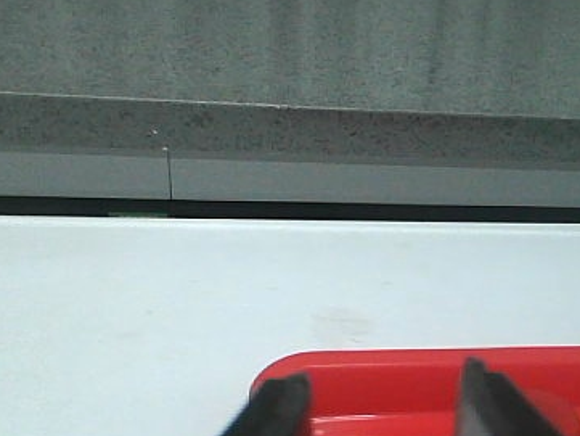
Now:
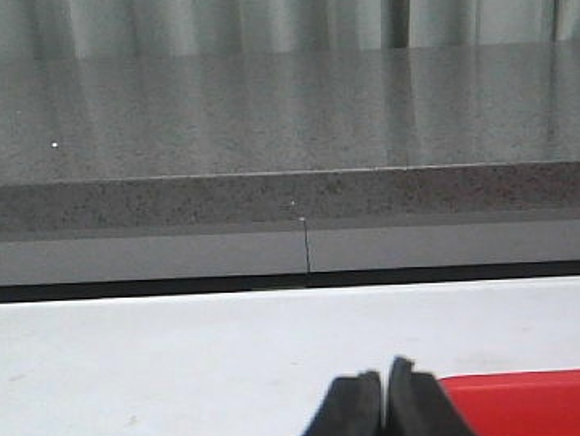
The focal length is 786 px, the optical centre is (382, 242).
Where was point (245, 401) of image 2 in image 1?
[93, 356]
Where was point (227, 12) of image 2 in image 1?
out of view
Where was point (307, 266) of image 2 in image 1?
[169, 193]
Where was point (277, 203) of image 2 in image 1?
[138, 130]
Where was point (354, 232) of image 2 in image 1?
[221, 164]
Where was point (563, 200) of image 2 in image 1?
[436, 150]
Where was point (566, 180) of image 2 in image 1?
[441, 132]
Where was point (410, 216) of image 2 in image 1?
[281, 154]
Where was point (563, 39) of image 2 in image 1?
out of view
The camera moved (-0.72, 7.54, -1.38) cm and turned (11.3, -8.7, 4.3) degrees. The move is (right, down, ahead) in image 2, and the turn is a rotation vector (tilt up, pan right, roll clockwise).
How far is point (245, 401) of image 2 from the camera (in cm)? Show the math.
In image 1: (93, 356)
Lens distortion: small
Without the rotation = (93, 356) rotated by (-11.3, 8.7, -4.3) degrees = (227, 530)
Parallax in y = 530 − 401 = 129 px
Pixels from centre = 530 − 242 = 288 px
Depth = (focal length × move down − pixels from centre × move ahead) ÷ parallax = (786 × 7.54 − 288 × (-1.38)) ÷ 129 = (5926.44 − (-397.44)) ÷ 129 = 6323.88 ÷ 129 = 49.0 cm
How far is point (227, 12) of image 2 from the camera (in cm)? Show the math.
In image 1: out of view, so can't triangulate
Depth ≈ 119.1 cm
